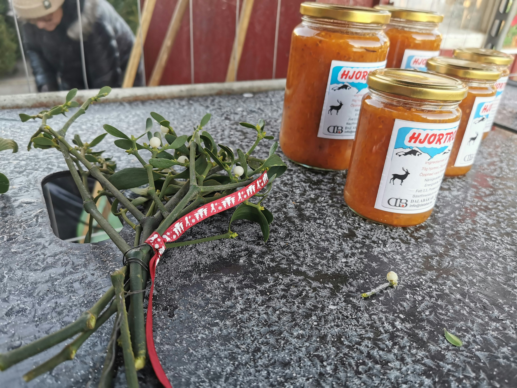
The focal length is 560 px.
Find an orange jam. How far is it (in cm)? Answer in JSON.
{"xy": [329, 81], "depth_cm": 44.7}
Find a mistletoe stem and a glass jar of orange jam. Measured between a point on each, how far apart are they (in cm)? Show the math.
Mistletoe stem: pixel (92, 206), depth ~ 36.4 cm
Glass jar of orange jam: pixel (403, 145), depth ~ 38.3 cm
Offset across the image ~ 21.1 cm
Depth offset = 38.3 - 36.4 = 1.9 cm
Straight-line distance = sqrt(offset across the image**2 + depth offset**2) = sqrt(21.1**2 + 1.9**2) = 21.2 cm
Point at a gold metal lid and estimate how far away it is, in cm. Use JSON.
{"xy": [416, 84], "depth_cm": 36.7}
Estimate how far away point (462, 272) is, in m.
0.381
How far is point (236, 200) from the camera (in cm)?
38.2
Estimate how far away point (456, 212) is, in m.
0.456
